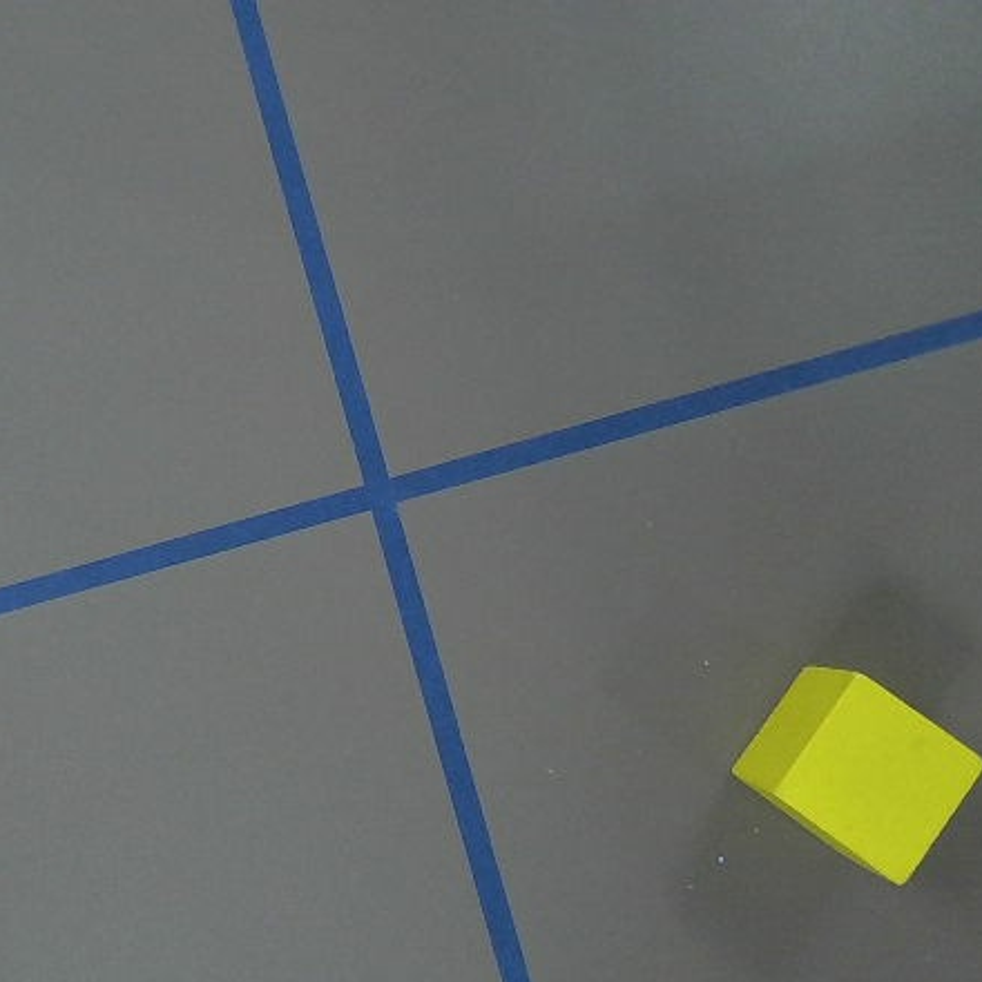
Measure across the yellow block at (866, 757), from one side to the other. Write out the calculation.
Physical span: about 5.0 cm
Edge pixels: (814, 831), (904, 703)
Span in the image = sqrt((904 - 814)^2 + (831 - 703)^2) = 156 px
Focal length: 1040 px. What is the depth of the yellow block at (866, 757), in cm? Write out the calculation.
Depth = focal length * physical span / span in the image = 1040 * 5.0 / 156 = 33.3 cm
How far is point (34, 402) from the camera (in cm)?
40.6
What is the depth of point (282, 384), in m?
0.402
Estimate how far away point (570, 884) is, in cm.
38.1
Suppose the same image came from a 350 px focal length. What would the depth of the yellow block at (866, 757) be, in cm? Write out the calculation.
Depth = focal length * physical span / span in the image = 350 * 5.0 / 156 = 11.2 cm
